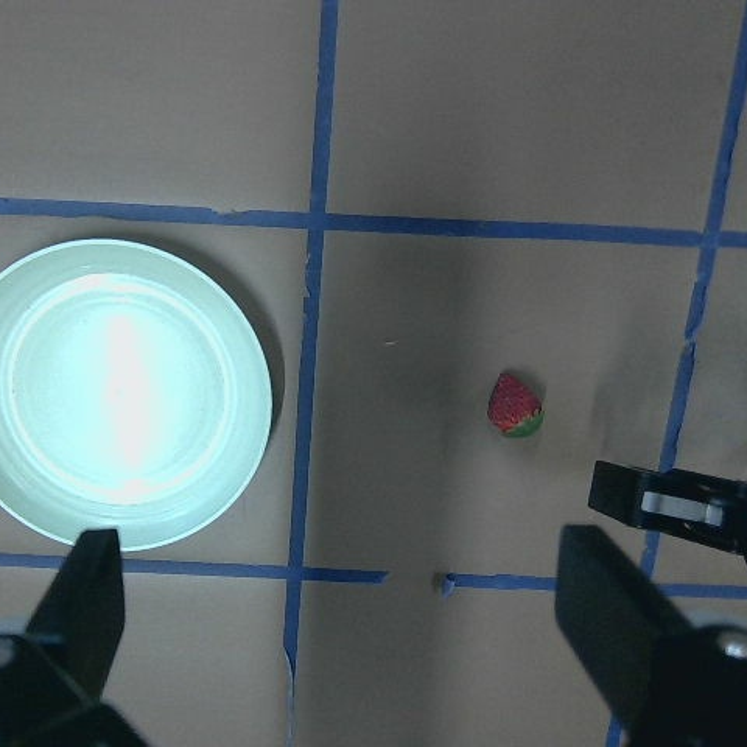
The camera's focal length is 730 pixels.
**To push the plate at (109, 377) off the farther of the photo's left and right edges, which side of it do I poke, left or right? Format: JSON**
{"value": "left"}

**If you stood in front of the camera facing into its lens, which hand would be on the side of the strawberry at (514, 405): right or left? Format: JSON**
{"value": "left"}

